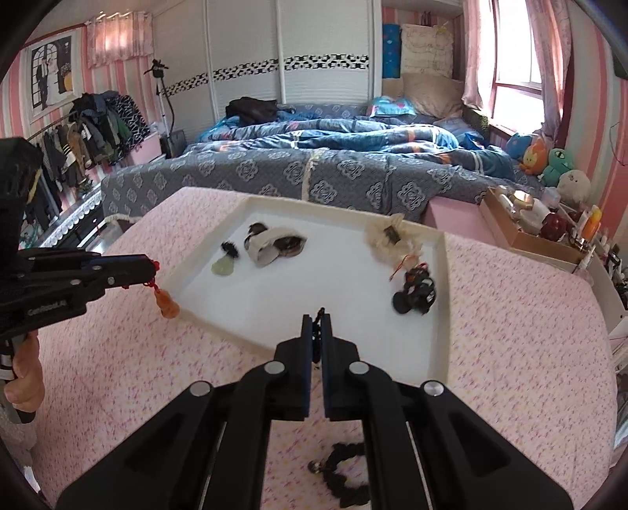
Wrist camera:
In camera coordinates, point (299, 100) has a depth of 2.2 m.
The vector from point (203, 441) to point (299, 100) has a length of 2.8 m.
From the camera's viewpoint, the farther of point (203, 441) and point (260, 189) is point (260, 189).
